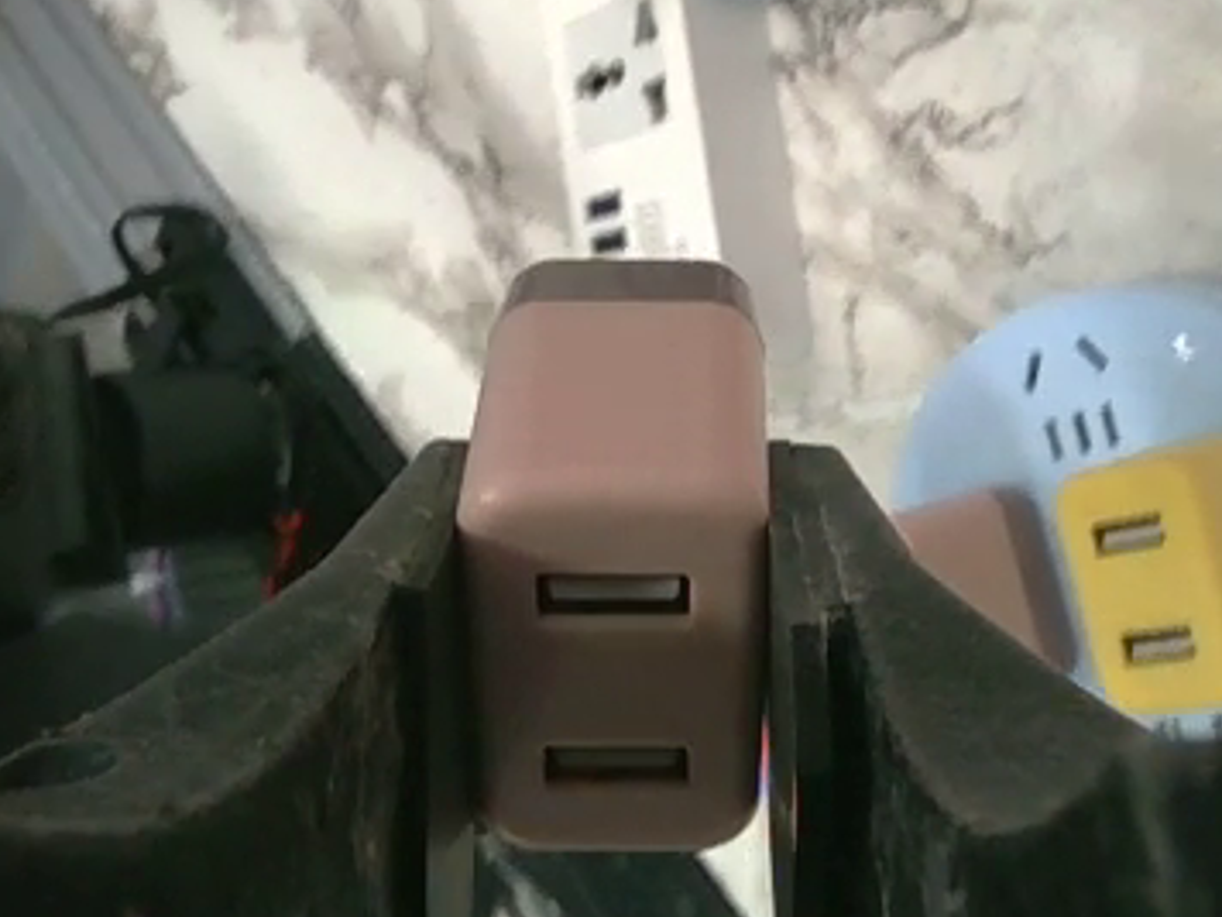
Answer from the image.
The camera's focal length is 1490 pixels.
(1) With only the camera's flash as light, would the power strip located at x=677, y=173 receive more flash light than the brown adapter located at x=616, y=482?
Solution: No
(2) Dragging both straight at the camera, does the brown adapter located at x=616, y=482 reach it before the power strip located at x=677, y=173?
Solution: Yes
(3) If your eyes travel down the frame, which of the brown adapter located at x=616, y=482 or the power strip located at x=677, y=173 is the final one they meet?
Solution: The brown adapter
